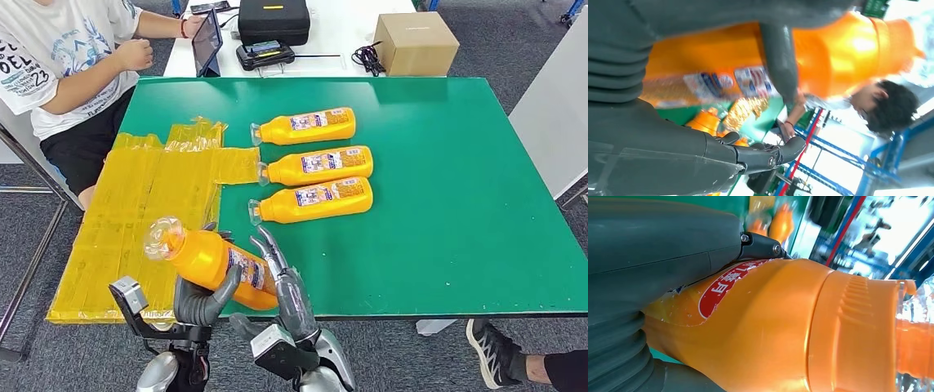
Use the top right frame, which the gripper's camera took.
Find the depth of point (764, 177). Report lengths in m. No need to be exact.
The depth is 0.85 m.
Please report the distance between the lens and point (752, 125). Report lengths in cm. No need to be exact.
About 65 cm from the camera.
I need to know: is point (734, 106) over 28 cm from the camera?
Yes.
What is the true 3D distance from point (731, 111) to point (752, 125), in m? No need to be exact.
About 0.19 m apart.
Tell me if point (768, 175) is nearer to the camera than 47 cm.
No.
